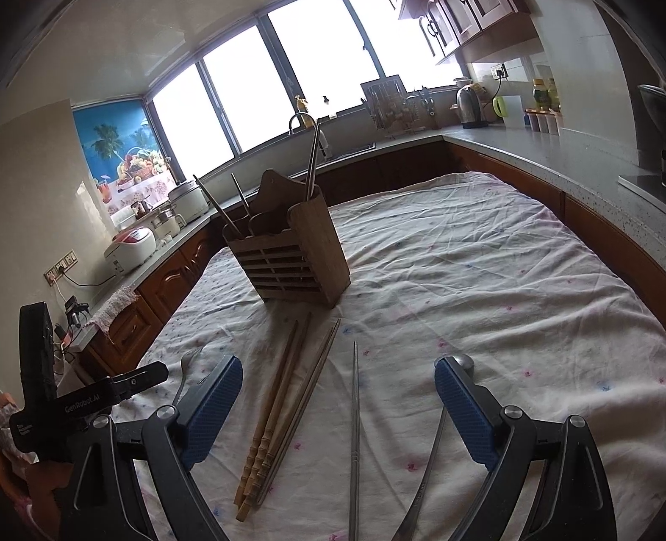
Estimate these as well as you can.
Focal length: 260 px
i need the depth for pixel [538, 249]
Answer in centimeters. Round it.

Pixel [538, 249] sits about 26 centimeters away.

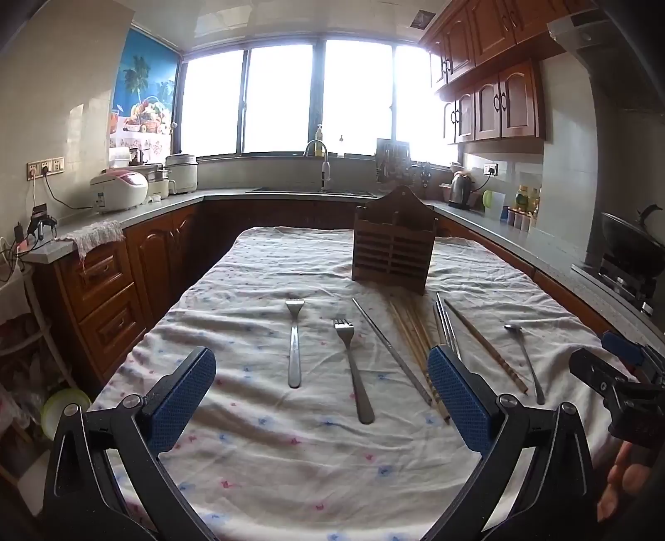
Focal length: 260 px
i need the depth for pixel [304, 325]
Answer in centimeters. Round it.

Pixel [304, 325] sits about 34 centimeters away.

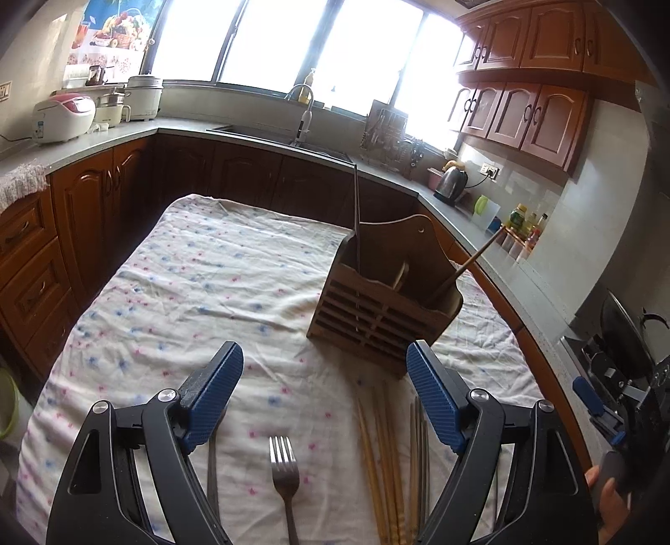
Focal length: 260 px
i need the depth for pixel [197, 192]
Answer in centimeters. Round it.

Pixel [197, 192] sits about 120 centimeters away.

